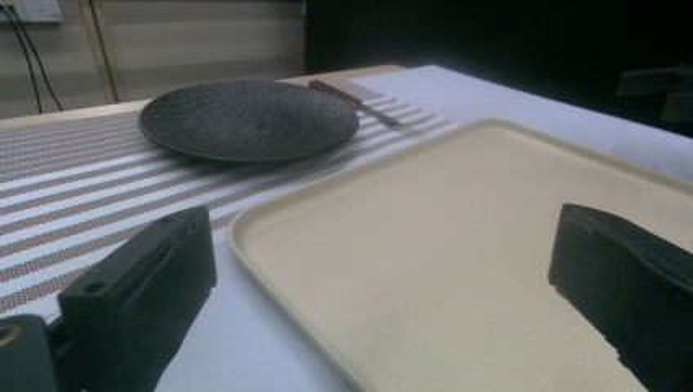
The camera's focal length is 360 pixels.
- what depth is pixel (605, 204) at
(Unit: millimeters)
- Approximately 314 mm
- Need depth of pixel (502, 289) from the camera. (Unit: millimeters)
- Approximately 216 mm
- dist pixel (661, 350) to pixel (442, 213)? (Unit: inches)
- Approximately 8.6 in
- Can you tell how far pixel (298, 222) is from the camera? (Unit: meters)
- Approximately 0.250 m
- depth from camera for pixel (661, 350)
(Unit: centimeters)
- Approximately 6.2 cm
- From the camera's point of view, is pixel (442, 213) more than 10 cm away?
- Yes
